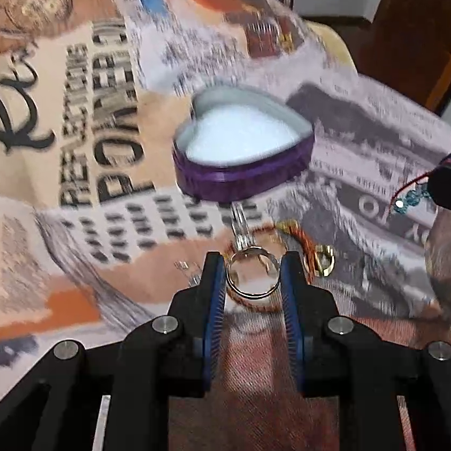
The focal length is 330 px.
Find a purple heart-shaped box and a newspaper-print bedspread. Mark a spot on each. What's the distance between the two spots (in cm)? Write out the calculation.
Purple heart-shaped box: at (273, 167), depth ≈ 21.8 cm
Newspaper-print bedspread: at (40, 220), depth ≈ 17.7 cm
Offset in the image plane ≈ 15.3 cm
Depth offset = 21.8 - 17.7 = 4.1 cm
Total distance = √(offset in the image plane² + depth offset²) = √(15.3² + 4.1²) = 15.8 cm
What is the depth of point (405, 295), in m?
0.183
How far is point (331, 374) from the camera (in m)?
0.066
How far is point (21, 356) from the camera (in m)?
0.105
